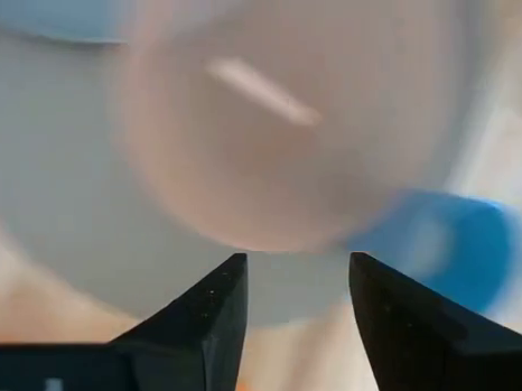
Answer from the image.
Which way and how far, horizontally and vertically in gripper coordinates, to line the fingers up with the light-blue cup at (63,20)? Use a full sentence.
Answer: Aligning the claw with the light-blue cup at (63,20) in the gripper frame takes 12.6 centimetres to the left and 8.1 centimetres up.
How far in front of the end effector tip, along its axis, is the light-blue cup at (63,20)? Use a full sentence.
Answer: The fingertips would draw level with the light-blue cup at (63,20) after a forward move of 13.1 centimetres.
